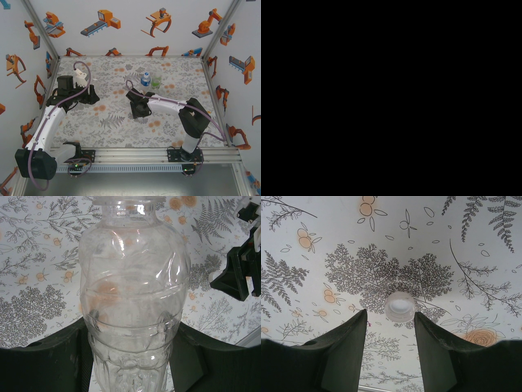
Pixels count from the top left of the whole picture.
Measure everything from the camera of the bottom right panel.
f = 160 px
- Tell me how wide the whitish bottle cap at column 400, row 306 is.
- To grasp the whitish bottle cap at column 400, row 306, the gripper must open about 3.0 centimetres.
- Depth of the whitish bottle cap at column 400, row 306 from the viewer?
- The picture puts the whitish bottle cap at column 400, row 306 at a depth of 16.4 centimetres.
